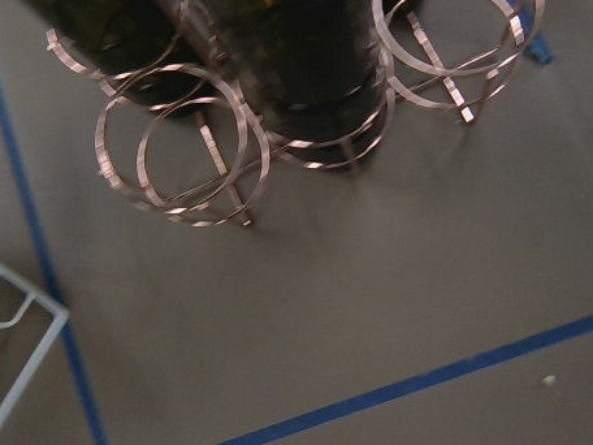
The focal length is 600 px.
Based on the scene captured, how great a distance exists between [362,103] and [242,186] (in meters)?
0.121

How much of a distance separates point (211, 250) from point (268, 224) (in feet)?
0.150

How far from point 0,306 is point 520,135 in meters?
0.399

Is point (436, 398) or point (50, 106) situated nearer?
point (436, 398)

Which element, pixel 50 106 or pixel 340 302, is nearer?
pixel 340 302

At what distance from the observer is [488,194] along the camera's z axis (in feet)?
1.368

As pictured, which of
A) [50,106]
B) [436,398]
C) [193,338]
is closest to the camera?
[436,398]

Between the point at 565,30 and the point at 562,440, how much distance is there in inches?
10.89

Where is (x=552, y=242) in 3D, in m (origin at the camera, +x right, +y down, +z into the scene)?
(0.171, 0.013, 0.408)

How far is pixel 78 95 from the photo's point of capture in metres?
0.467

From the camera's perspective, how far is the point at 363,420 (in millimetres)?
412

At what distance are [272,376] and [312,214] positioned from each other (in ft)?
0.382

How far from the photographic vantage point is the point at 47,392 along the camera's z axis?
0.444 metres

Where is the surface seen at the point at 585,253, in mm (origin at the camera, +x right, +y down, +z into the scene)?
(192, 20, 404)

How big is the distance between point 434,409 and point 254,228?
173 millimetres

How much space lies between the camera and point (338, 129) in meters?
0.374

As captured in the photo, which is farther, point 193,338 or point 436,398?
point 193,338

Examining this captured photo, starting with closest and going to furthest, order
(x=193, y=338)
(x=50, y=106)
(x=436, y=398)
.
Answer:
(x=436, y=398), (x=193, y=338), (x=50, y=106)

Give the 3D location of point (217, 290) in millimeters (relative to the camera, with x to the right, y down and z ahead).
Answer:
(-56, 49, 435)

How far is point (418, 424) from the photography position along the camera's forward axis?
40.6 centimetres

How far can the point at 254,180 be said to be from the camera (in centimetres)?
44.1

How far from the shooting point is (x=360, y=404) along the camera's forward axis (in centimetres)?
41.3

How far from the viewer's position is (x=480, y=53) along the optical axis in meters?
0.429
